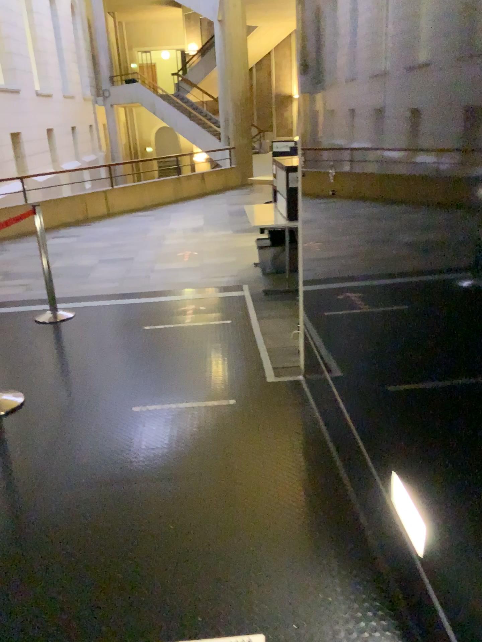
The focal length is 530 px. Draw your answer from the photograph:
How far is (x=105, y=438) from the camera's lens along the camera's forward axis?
2.71 metres

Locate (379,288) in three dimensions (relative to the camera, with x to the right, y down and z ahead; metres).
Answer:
(0.44, -0.08, 1.69)

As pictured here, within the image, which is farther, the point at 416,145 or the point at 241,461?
the point at 241,461

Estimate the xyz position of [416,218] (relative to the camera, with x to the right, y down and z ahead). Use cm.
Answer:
(42, -23, 127)

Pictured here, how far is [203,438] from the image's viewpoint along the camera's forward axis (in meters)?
2.69

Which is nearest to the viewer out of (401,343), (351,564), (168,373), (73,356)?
(401,343)

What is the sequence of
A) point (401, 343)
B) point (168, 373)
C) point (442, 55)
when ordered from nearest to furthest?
point (442, 55) < point (401, 343) < point (168, 373)

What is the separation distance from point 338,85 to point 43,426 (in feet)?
7.28

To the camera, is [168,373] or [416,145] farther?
[168,373]

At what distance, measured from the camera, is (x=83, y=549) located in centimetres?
197

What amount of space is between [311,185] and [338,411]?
102 centimetres

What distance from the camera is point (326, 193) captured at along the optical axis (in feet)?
7.25

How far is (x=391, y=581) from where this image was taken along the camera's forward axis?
67.3 inches

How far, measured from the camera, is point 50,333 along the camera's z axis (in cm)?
440

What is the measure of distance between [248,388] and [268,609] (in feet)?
5.40

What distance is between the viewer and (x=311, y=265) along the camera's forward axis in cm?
250

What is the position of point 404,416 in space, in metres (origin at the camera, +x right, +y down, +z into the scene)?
(0.46, 0.29, 1.51)

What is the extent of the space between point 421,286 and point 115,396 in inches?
90.7

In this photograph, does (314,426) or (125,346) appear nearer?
(314,426)

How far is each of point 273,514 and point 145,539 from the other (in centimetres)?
50

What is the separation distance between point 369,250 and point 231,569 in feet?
3.87

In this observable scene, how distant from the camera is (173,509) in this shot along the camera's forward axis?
217 centimetres

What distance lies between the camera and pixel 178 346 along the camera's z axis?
3967mm
